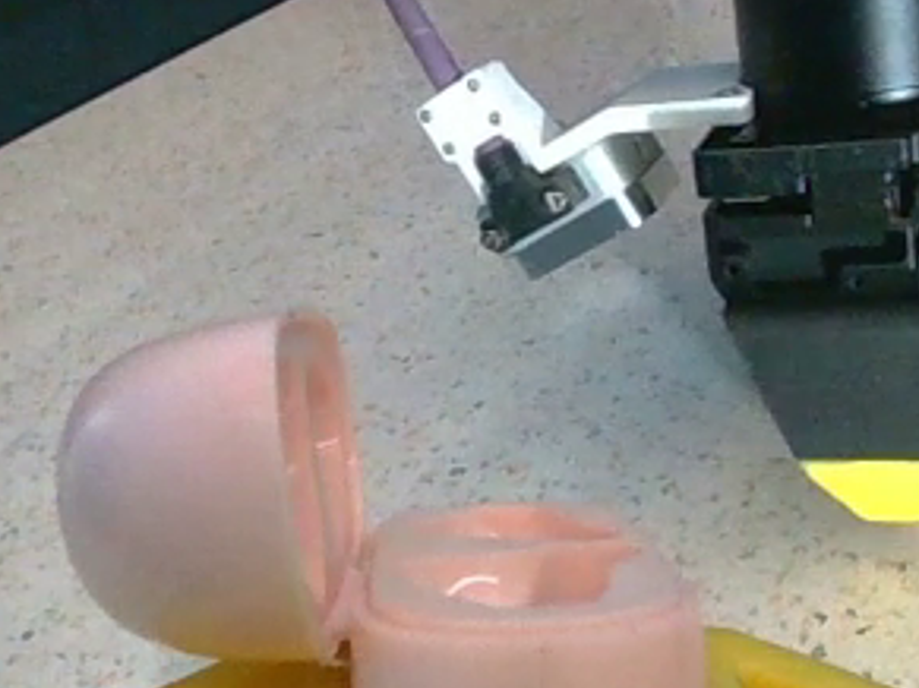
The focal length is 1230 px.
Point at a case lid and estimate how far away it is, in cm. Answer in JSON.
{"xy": [210, 462], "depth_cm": 6.4}
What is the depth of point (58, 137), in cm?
59.4
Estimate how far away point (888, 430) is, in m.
0.26
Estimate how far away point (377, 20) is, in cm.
64.1
